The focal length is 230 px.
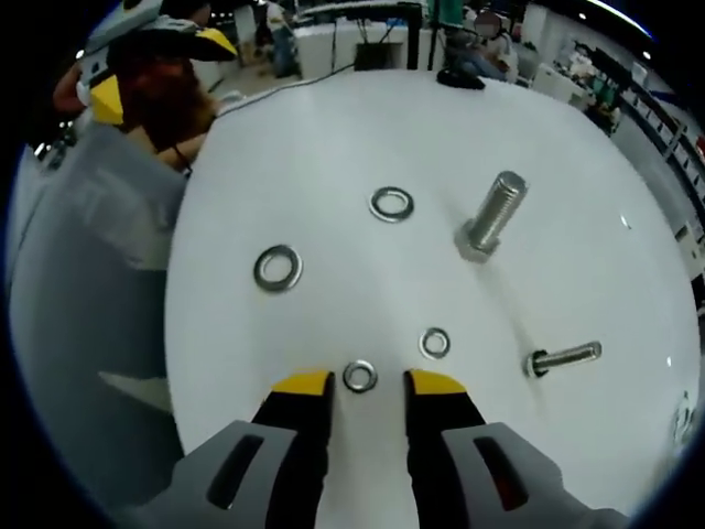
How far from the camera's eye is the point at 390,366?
12.5 centimetres

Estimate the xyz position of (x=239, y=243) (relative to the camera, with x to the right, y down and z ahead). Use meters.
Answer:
(-0.095, -0.021, 0.166)

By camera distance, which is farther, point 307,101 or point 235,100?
point 235,100

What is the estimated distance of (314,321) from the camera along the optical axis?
0.138 metres

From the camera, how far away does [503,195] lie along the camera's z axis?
10.4cm

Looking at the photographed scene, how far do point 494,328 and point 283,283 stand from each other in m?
0.141

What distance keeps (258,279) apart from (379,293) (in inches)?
3.26

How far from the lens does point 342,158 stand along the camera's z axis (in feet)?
0.675

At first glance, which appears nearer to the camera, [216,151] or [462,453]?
[462,453]

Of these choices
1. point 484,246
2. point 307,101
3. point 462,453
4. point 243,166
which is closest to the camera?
point 462,453

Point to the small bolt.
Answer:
[564,357]

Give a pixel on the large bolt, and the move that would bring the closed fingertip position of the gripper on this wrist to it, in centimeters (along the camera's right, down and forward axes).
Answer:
[490, 216], offset (7.3, -9.3, -0.5)

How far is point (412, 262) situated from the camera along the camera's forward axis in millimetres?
154

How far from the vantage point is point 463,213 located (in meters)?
0.172

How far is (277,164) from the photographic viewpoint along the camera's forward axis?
8.17 inches

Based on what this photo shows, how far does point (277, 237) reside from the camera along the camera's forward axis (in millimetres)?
167

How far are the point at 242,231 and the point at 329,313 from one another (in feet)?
0.329

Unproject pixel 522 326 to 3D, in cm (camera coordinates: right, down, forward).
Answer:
(11.2, 3.9, 13.0)

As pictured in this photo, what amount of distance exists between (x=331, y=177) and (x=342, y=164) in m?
0.021
